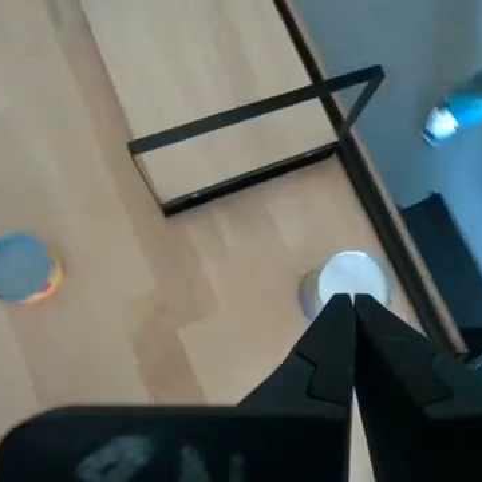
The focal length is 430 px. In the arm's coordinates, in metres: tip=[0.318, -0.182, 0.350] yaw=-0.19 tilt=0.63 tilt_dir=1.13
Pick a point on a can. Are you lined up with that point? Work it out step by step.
Can: pixel (19, 269)
Going straight down, the gripper lands at: (251, 340)
Error right in the picture ≈ -0.219 m
Error up in the picture ≈ 0.061 m
Picture right, in the arm's axes = (cos(yaw), sin(yaw)) = (cos(-0.19), sin(-0.19)) = (0.982, -0.189)
Picture up, in the arm's axes = (-sin(yaw), cos(yaw)) = (0.189, 0.982)
Move = error right · picture right + error up · picture up = -0.219 · (0.982, -0.189) + 0.061 · (0.189, 0.982) = (-0.204, 0.101) m
New position = tip + move = (0.318, -0.182) + (-0.204, 0.101) = (0.114, -0.081) m
Distance to move = √((-0.204)² + 0.101²) = 0.228 m
Lined up (within 0.02 m)? 0.228 ≥ 0.02, so no
